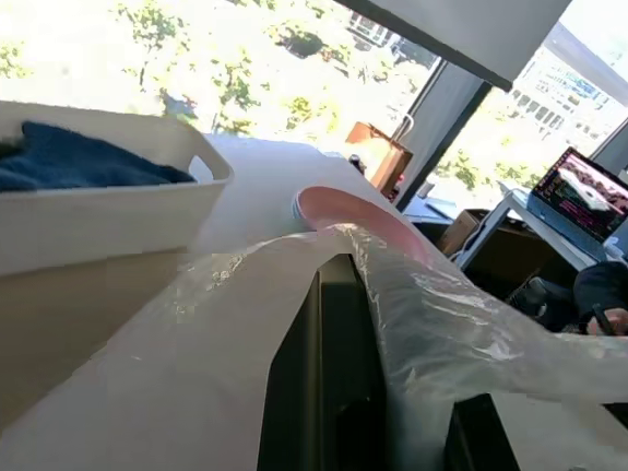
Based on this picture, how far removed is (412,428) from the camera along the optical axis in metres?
0.059

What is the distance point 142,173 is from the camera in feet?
1.336

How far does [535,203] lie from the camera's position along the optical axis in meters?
1.418

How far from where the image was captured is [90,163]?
0.384 meters

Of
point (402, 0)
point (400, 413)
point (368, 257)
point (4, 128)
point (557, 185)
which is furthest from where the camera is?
point (557, 185)

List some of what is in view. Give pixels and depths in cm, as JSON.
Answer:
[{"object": "cloth", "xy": [55, 161], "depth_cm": 36.1}]

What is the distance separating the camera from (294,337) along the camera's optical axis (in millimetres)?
70

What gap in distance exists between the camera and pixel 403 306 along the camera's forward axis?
0.073 meters

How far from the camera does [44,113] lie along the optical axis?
38.3 centimetres

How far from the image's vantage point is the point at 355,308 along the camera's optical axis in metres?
0.070

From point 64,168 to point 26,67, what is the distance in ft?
2.066

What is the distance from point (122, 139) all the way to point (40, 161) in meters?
0.104

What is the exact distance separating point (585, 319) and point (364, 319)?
3.339 feet

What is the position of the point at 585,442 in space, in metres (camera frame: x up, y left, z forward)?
(-0.051, -0.067, 0.103)

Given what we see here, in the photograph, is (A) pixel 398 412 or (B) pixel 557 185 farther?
(B) pixel 557 185

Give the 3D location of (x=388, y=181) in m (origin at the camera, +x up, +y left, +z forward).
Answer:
(0.169, -0.234, 1.362)

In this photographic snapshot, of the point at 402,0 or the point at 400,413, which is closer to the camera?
the point at 400,413

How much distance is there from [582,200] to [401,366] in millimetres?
1545
